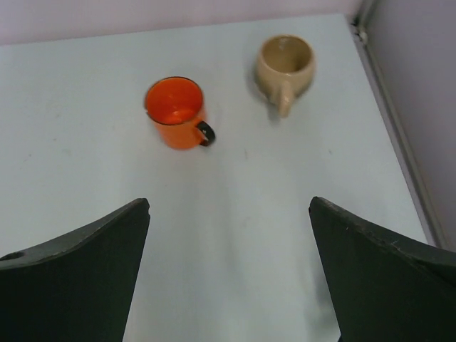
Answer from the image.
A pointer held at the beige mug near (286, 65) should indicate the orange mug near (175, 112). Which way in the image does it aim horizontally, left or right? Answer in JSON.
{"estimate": "left"}
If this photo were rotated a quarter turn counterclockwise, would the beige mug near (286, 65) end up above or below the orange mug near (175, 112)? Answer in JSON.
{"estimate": "above"}
